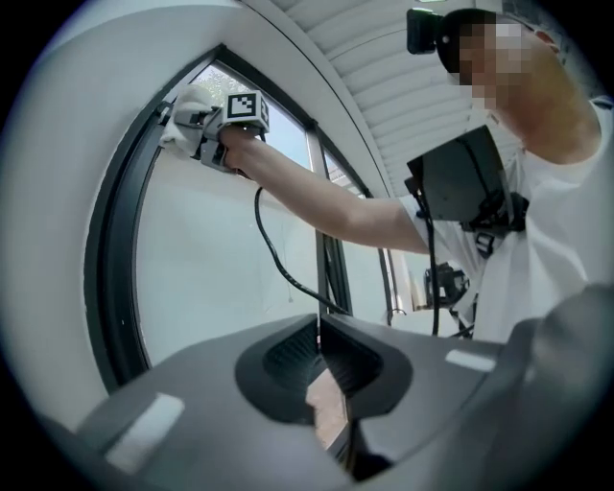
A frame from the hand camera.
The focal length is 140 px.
Say the depth of the point at (188, 267). I need it in inches. Round it. Format: JSON
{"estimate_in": 12}

What is the depth value of the point at (247, 164), in inches? Round it. Format: JSON
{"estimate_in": 9}

whats closer to the camera the point at (352, 183) or the point at (378, 339)
Format: JSON
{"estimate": "point at (378, 339)"}

Say which is nearer to the lens: the point at (240, 194) or the point at (258, 133). Format: JSON
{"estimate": "point at (258, 133)"}

From this vantage point, how far off is the point at (394, 262), in inches? Round it. Format: JSON
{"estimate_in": 82}

